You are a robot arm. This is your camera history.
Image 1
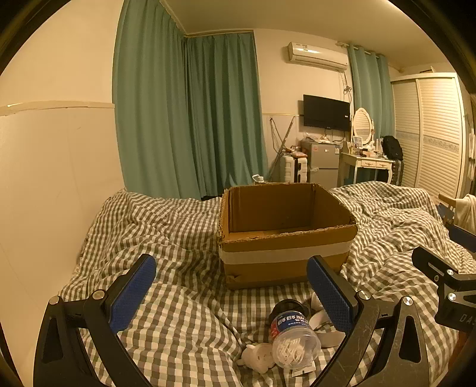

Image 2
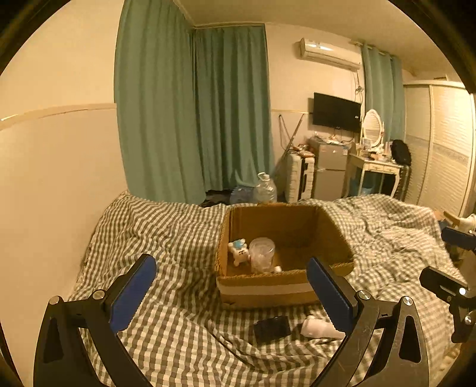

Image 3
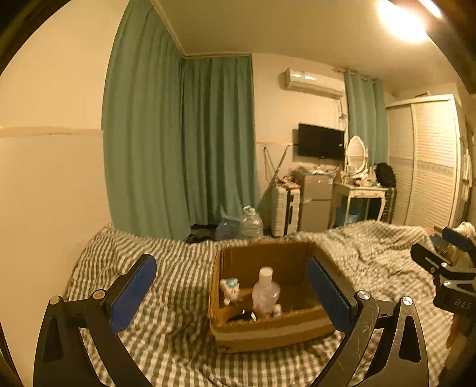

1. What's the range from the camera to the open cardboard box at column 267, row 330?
Estimated at 248 mm.
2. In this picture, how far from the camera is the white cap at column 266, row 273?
It's 418 mm away.
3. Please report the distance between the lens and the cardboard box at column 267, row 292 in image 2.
Close to 309 mm.
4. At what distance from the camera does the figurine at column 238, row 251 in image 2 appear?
The depth is 490 mm.
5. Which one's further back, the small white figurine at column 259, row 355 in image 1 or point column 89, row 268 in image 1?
The more distant is point column 89, row 268 in image 1.
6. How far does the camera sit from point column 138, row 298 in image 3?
That's 81 mm.
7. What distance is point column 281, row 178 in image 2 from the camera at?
Around 2415 mm.
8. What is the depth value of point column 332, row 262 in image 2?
Close to 381 mm.
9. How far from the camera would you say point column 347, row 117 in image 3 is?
That's 2090 mm.
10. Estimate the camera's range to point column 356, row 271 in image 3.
I'd say 490 mm.
